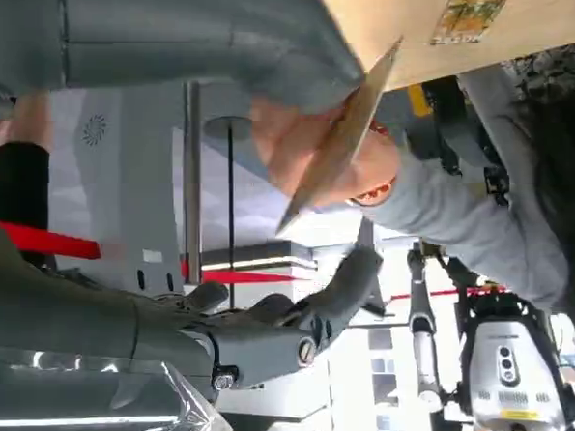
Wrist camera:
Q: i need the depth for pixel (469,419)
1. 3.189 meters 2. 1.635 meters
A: 2.
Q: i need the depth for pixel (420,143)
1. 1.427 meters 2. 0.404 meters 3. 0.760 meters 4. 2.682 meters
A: 4.
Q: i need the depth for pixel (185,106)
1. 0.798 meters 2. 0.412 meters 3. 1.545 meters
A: 3.
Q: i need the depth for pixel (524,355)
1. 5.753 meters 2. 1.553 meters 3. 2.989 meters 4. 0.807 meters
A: 2.
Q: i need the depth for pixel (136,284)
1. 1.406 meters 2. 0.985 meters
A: 2.
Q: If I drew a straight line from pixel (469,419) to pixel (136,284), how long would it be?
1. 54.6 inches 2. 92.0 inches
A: 1.
